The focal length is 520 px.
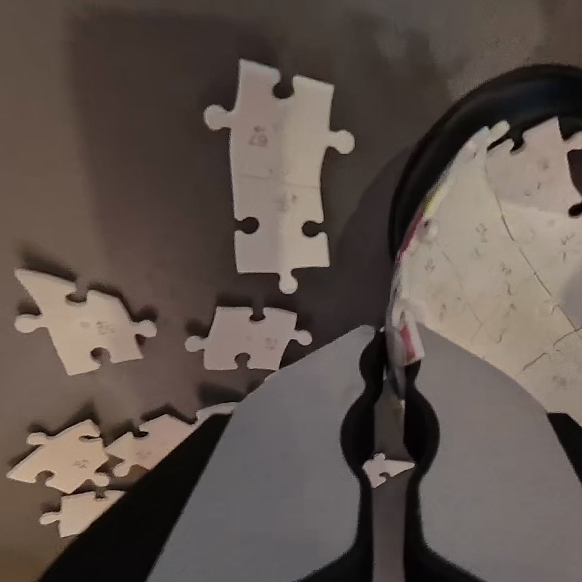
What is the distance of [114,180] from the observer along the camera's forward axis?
0.154 meters

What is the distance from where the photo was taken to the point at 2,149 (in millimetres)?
147

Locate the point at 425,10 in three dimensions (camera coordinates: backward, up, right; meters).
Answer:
(-0.140, 0.069, 0.036)

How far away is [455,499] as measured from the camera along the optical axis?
0.232 ft

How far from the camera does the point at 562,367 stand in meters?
0.172

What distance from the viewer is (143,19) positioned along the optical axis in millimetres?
135

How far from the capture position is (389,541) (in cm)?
29.9

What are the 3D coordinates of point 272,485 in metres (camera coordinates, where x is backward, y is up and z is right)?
(-0.079, -0.030, -0.002)

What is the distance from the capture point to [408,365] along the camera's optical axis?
10.9cm

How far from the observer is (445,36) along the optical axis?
0.470 feet

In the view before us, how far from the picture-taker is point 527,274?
0.174 m
